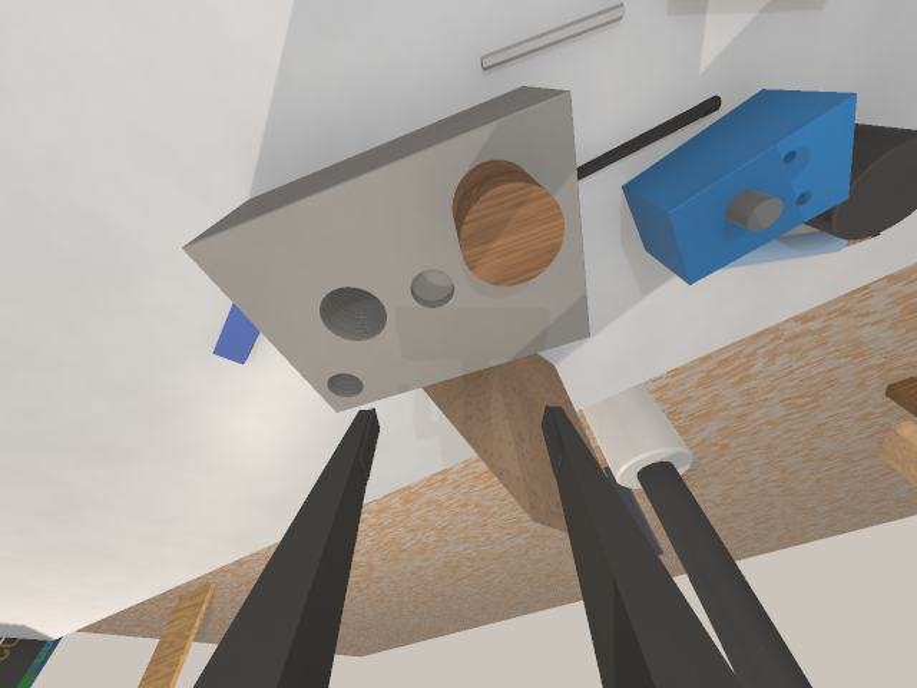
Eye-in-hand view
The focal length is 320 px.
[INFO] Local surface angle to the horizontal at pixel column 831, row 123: 0 deg
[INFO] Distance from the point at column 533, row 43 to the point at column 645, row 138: 3.0 inches
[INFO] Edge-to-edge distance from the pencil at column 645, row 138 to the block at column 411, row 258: 0.2 inches
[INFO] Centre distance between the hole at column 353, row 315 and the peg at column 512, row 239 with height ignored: 3.2 inches
